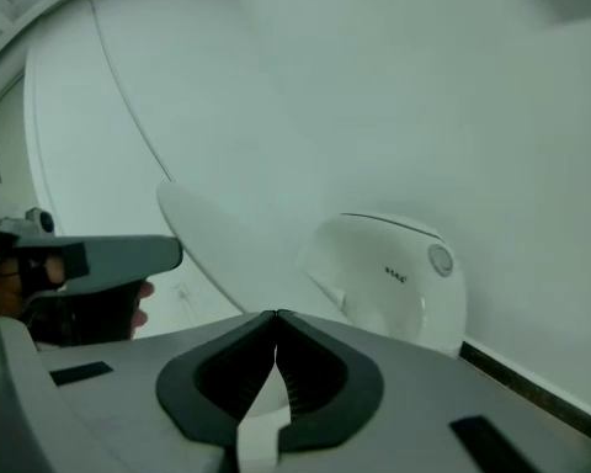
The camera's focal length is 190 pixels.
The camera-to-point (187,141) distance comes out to 76.6 cm.
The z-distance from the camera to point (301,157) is 97.5 cm.
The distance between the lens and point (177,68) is 64.9 cm.
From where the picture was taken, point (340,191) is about 80.8 cm away.
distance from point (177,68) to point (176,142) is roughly 45.2 cm
